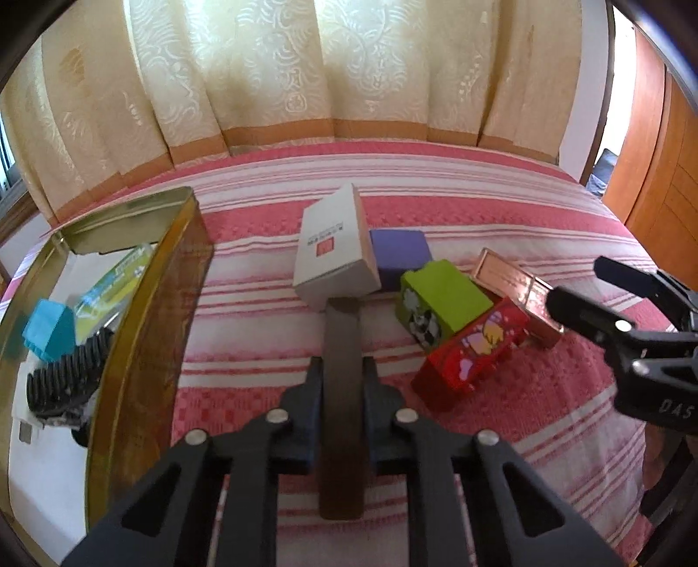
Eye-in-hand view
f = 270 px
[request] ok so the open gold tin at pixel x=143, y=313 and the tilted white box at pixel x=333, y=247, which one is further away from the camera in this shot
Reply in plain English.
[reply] Looking at the open gold tin at pixel x=143, y=313 and the tilted white box at pixel x=333, y=247, the one further back is the tilted white box.
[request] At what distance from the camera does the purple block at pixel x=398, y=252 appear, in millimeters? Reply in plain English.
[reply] Looking through the camera, the purple block at pixel x=398, y=252 is about 157 mm away.
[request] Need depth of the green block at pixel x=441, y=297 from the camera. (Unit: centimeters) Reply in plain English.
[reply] The z-distance from the camera to the green block at pixel x=441, y=297 is 12 cm.
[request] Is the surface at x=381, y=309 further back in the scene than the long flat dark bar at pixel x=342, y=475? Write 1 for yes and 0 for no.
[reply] 1
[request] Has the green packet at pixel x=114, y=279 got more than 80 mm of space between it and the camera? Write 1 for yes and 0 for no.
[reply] 1
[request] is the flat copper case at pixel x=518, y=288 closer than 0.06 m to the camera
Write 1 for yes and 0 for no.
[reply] 0
